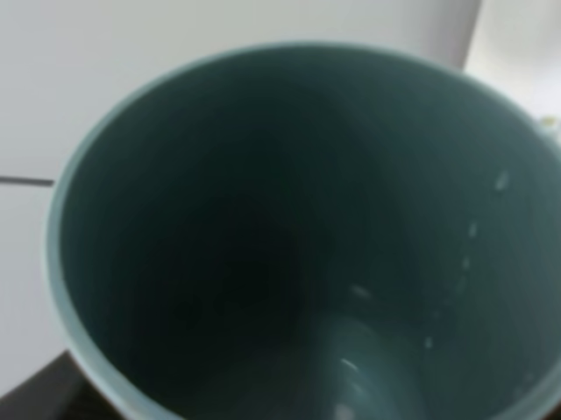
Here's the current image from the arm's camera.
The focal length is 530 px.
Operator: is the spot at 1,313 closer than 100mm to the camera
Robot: no
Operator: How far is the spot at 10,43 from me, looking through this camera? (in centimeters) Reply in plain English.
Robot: From the lens, the spot at 10,43 is about 39.0cm away.
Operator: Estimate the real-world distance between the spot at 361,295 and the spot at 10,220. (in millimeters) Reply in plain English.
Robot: The straight-line distance between the spot at 361,295 and the spot at 10,220 is 256mm.
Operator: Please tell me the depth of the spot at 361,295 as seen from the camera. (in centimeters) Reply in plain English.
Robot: Seen from the camera, the spot at 361,295 lies at a depth of 15.0cm.
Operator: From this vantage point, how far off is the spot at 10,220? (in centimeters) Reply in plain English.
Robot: The camera sees the spot at 10,220 at a depth of 32.4cm.
